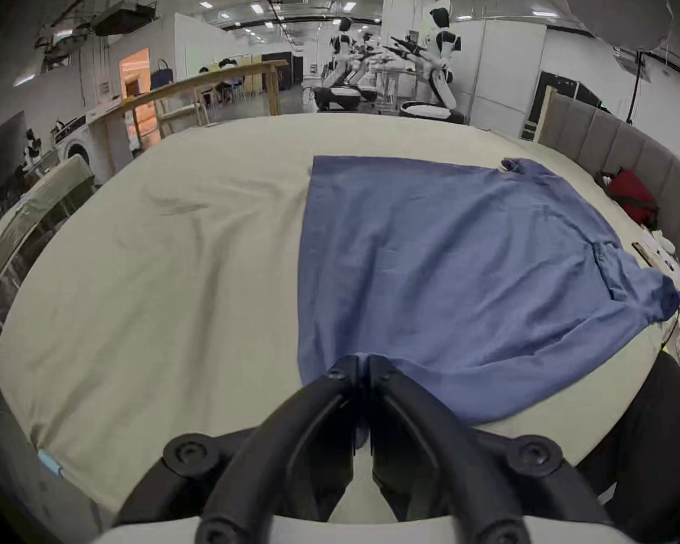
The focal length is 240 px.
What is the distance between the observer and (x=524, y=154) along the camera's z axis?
22.85 inches

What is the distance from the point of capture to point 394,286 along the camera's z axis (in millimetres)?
206

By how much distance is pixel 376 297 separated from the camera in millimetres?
200

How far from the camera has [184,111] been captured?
122.0cm

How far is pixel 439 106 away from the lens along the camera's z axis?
199.6 centimetres

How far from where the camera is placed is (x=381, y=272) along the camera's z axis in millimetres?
217

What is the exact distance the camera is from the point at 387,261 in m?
0.226

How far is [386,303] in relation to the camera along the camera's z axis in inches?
7.69

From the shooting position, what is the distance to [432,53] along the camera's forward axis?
1.487m
